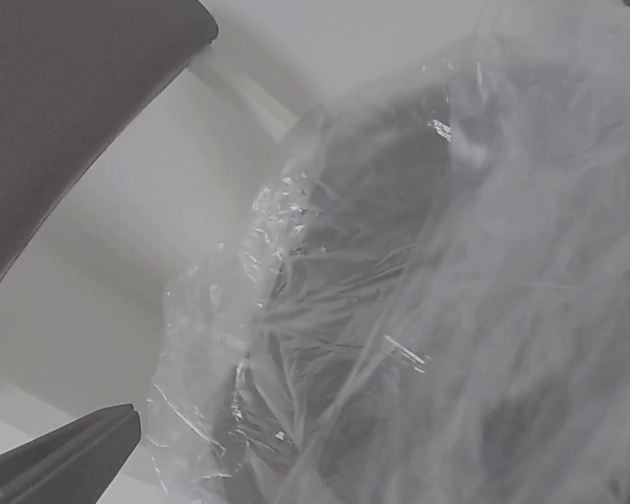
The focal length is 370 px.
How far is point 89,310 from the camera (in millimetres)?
393

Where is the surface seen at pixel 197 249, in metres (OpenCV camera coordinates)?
(-0.168, -0.002, 0.512)

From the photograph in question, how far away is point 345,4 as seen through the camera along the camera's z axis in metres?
0.45

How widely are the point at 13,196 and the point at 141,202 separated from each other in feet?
0.93

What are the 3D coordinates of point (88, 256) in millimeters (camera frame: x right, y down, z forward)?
(-307, 8, 448)

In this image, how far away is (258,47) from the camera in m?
0.43

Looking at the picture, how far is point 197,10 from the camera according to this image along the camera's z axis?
293 mm

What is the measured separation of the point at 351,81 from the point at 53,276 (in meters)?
0.48

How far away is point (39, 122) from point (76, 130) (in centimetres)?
2.5

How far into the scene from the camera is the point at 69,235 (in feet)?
1.40

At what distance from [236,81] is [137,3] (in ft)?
0.39

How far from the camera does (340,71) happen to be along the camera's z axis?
0.49 m

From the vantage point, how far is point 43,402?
0.593 feet

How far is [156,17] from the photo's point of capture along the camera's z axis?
0.26 m

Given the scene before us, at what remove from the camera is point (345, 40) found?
18.58 inches

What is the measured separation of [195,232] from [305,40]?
307mm

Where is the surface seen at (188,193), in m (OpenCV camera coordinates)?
(-0.169, -0.078, 0.470)

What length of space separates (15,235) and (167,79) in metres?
0.18
